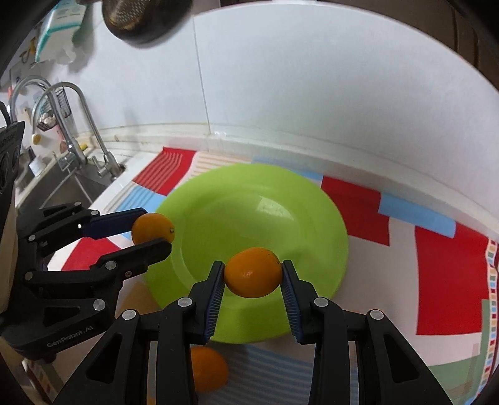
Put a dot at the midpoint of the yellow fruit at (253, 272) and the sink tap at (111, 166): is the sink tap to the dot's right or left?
Left
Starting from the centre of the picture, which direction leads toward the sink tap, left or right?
Left
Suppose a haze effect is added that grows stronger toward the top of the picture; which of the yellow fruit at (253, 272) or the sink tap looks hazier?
The sink tap
